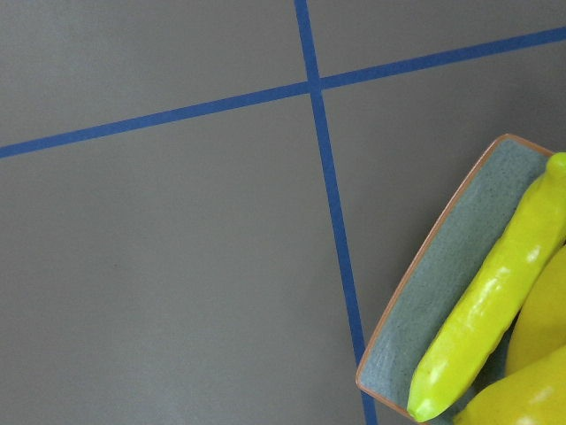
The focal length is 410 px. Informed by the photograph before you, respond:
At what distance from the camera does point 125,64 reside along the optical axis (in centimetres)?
36.6

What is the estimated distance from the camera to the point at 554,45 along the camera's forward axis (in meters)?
0.33

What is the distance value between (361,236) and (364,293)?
50mm

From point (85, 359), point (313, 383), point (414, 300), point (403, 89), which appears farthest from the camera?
point (85, 359)

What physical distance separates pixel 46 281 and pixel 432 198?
1.192 ft

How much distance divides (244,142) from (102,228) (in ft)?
0.51

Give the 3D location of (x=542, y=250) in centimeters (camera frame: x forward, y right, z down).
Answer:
(27.0, 17.1, 2.4)

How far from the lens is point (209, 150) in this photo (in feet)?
1.19

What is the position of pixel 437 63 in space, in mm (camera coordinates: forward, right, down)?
(336, 126, -124)

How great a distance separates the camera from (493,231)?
29.8 centimetres

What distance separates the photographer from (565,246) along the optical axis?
26.7 centimetres

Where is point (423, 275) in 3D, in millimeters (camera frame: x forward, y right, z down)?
(296, 101, 44)

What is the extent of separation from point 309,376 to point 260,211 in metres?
0.15

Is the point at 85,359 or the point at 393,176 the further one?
the point at 85,359

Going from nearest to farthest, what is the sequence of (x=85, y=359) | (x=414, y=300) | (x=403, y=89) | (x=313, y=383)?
(x=414, y=300) → (x=403, y=89) → (x=313, y=383) → (x=85, y=359)

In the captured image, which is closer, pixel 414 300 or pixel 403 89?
pixel 414 300

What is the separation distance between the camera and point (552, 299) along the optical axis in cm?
26.3

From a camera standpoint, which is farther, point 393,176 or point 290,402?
point 290,402

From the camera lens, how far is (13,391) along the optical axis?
40.6 cm

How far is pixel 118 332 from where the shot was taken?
38.7cm

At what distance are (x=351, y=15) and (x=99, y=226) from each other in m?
0.29

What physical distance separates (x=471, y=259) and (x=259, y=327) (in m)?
0.19

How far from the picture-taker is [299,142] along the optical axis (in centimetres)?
35.4
